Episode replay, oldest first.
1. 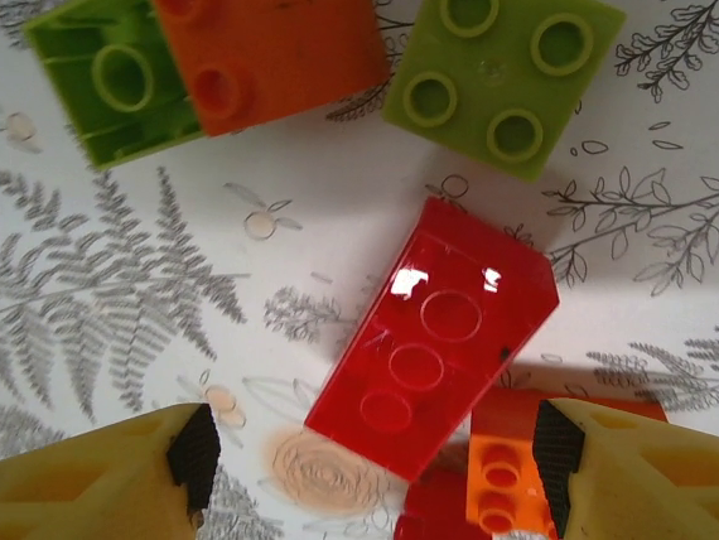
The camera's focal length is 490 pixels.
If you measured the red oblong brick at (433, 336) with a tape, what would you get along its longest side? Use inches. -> 2.6in
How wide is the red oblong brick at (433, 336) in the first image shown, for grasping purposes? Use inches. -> 1.2in
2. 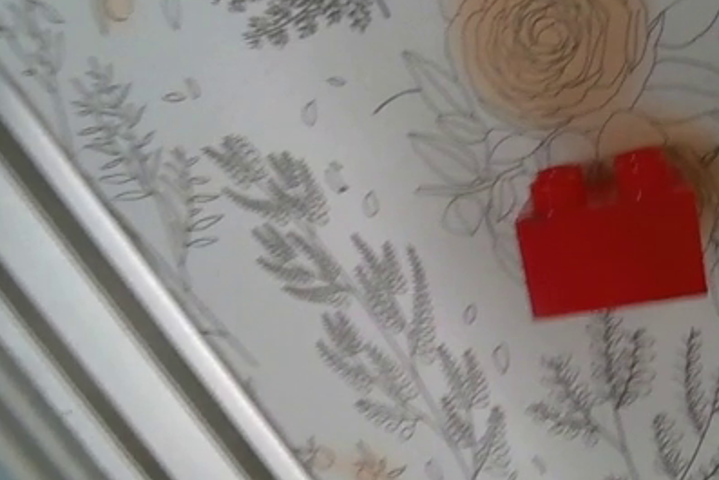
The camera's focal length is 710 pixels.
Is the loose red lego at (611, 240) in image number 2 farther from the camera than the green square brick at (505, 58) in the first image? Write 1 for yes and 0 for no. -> 1
